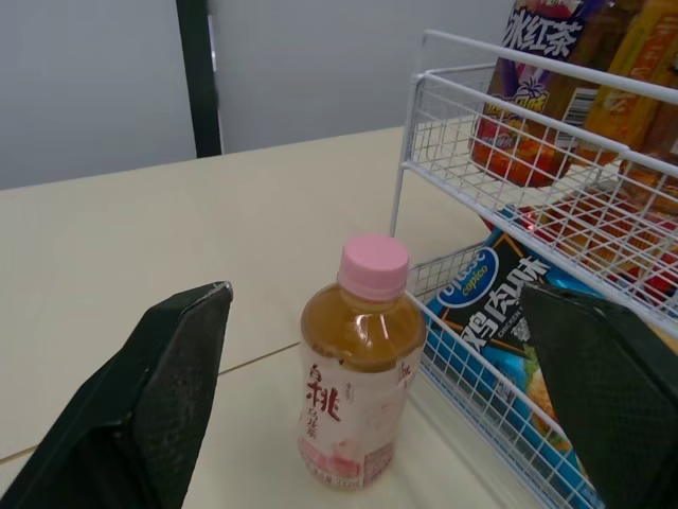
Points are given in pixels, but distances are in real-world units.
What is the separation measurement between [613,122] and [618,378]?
23.2cm

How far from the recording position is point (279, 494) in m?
0.24

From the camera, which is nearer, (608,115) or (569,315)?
(569,315)

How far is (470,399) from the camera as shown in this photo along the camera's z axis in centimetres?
28.6

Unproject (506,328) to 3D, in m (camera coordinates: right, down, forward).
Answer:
(0.103, 0.045, 0.258)

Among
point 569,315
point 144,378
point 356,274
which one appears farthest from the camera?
point 356,274

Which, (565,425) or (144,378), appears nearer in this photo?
(144,378)

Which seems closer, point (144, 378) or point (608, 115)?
point (144, 378)

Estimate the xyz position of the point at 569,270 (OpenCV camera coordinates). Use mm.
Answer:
(104, 7, 189)

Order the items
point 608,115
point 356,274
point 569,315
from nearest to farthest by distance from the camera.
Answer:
point 569,315 < point 356,274 < point 608,115

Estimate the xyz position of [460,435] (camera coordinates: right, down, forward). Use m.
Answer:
(0.080, 0.121, 0.279)

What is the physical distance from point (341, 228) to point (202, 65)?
0.39 metres

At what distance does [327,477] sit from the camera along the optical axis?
0.24 metres

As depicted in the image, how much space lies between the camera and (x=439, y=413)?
0.29 m

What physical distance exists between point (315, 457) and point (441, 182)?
0.17 m

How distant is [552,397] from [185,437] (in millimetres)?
74

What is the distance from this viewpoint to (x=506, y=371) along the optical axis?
25.2cm

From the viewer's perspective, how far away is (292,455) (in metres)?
0.26

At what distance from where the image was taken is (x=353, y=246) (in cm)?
18.3

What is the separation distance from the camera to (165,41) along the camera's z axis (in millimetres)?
616

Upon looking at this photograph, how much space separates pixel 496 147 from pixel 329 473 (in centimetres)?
20.8

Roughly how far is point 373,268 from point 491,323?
0.427 ft

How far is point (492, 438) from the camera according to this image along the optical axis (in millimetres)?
275
